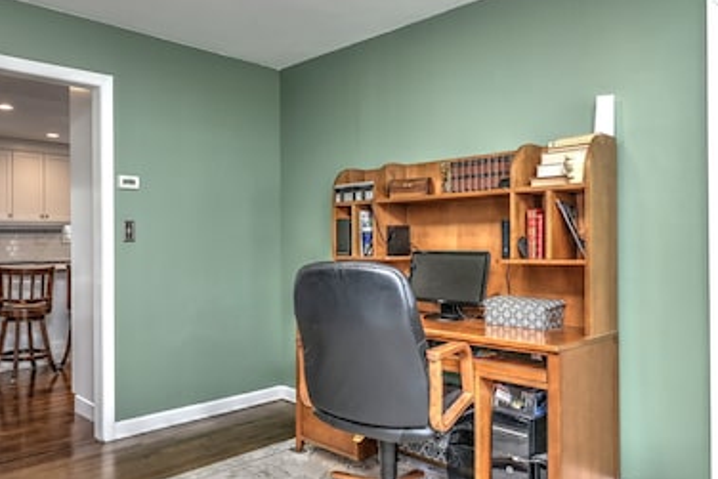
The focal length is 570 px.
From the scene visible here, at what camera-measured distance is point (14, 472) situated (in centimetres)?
278

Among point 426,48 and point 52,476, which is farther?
point 426,48

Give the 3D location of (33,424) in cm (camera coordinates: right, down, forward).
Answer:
(-214, 121, 353)

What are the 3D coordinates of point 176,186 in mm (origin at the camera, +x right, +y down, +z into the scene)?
(-1221, -354, 3704)

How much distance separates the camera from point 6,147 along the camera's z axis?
267 inches

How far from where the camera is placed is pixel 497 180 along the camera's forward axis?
2927 mm

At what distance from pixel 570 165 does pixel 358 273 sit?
1.15 metres

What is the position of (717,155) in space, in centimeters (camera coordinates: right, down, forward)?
(144, -34, 248)

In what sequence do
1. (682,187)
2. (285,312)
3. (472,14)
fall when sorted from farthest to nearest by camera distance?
(285,312)
(472,14)
(682,187)

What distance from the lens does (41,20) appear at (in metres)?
3.06

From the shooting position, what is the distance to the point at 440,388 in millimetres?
2178

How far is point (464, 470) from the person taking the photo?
264 cm

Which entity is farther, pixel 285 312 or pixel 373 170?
pixel 285 312

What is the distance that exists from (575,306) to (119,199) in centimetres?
262

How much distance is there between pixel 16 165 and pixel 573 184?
686 cm

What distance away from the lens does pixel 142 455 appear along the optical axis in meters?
3.07

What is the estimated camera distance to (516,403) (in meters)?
2.42

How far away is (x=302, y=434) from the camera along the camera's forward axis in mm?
3230

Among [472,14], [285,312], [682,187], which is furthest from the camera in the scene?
[285,312]

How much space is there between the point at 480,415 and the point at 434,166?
153cm

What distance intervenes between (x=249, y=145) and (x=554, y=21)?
2.18 meters

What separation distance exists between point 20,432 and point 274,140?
2639 mm
